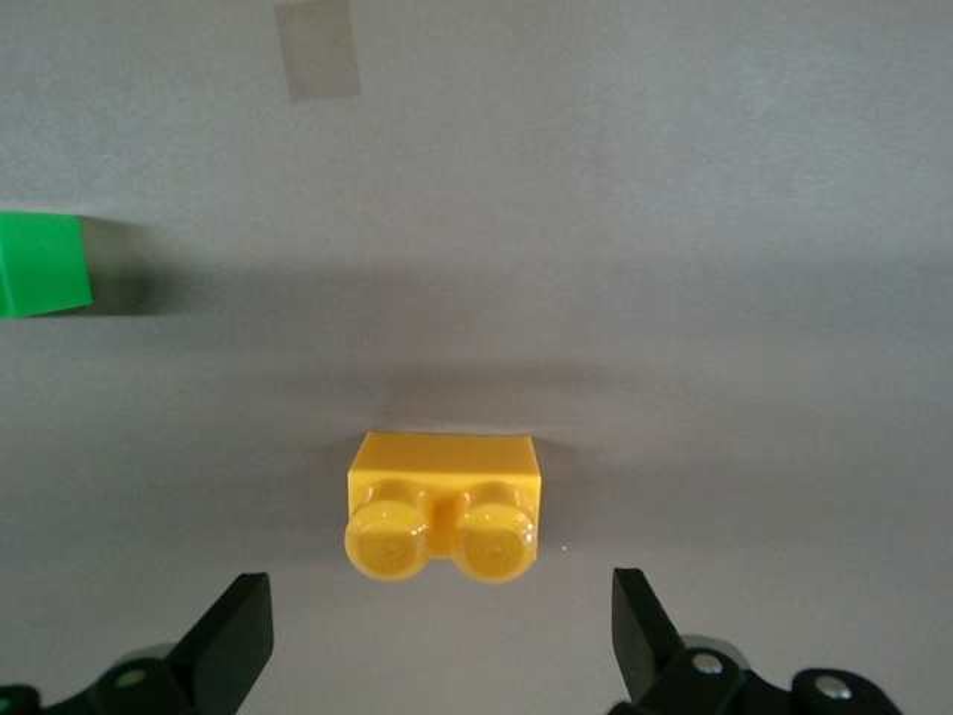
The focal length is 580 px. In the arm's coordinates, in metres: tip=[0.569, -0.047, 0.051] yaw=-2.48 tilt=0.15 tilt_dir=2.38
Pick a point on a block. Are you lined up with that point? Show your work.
Block: at (454, 498)
Spot straight below the gripper: (447, 542)
Offset right in the picture ~ 0.002 m
Offset up in the picture ~ 0.011 m
Picture right, in the arm's axes = (cos(yaw), sin(yaw)) = (cos(-2.48), sin(-2.48)) = (-0.789, -0.614)
Picture up, in the arm's axes = (-sin(yaw), cos(yaw)) = (0.614, -0.789)
Move = offset right * picture right + offset up * picture up = 0.002 * (-0.789, -0.614) + 0.011 * (0.614, -0.789) = (0.005, -0.010) m
New position = tip + move = (0.569, -0.047) + (0.005, -0.010) = (0.574, -0.057) m
Length of the move = sqrt(0.005**2 + (-0.010)**2) = 0.011 m
Lined up (within 0.02 m)? 0.011 < 0.02, so yes
